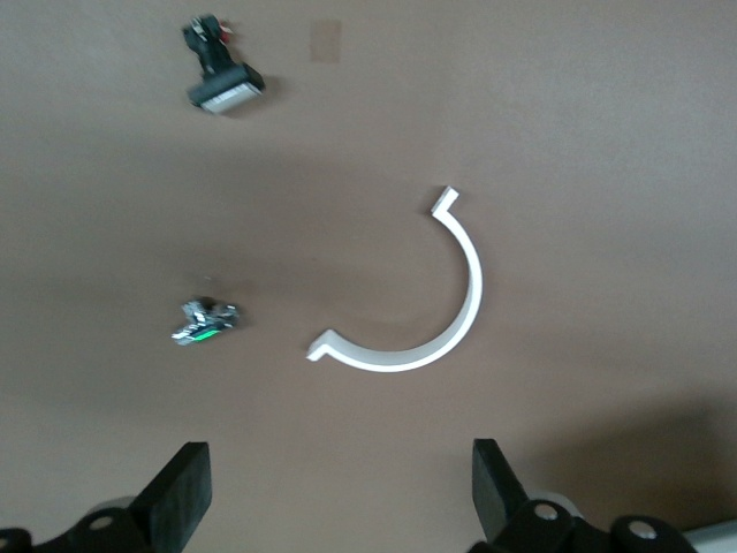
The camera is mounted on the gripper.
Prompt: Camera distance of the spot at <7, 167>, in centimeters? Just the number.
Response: 38.5

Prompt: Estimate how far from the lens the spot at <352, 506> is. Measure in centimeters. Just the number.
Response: 48.1

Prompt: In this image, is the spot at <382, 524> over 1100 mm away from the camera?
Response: No

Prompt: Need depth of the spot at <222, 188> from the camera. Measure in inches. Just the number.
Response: 14.9

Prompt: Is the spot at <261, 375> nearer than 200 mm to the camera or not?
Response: No

